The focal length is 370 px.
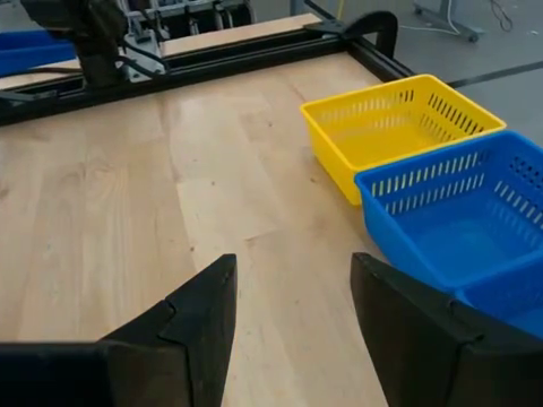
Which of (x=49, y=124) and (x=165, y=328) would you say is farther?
(x=49, y=124)

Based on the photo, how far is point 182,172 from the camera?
0.390 meters

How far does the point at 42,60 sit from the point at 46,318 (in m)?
2.012

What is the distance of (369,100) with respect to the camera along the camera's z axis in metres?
0.385

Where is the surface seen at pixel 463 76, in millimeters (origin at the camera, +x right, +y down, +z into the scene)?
(1142, -759, 2216)

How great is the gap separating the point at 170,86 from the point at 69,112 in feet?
0.470

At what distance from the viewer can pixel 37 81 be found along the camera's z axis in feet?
1.697

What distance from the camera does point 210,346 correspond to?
7.1 centimetres

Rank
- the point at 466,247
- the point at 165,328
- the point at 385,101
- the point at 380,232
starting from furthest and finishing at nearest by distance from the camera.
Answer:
the point at 385,101
the point at 466,247
the point at 380,232
the point at 165,328

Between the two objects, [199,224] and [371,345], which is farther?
[199,224]

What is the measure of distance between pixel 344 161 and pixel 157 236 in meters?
0.177

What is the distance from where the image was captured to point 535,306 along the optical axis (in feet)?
0.843

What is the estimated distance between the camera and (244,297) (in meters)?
0.280

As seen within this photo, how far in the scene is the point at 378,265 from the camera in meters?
0.096

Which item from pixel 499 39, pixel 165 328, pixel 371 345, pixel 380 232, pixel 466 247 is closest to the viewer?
pixel 165 328

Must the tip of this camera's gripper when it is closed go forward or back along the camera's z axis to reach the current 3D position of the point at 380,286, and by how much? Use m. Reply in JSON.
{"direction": "back", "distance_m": 0.025}

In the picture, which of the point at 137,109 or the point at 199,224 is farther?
the point at 137,109

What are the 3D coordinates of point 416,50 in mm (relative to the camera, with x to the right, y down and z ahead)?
(978, -1034, 2497)

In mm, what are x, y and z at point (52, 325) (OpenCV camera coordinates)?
(-167, 93, 270)

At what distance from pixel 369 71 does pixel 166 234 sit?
1.230 feet

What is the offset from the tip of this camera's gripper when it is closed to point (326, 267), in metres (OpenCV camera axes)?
(0.038, 0.032, 0.187)

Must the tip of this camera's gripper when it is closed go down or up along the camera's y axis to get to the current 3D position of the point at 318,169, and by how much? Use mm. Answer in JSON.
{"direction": "up", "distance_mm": 55}

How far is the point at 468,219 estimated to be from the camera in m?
0.322

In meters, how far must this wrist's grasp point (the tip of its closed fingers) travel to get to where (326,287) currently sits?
0.183

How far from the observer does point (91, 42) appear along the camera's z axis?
459mm

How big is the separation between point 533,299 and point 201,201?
0.274 m

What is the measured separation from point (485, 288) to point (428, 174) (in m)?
0.120
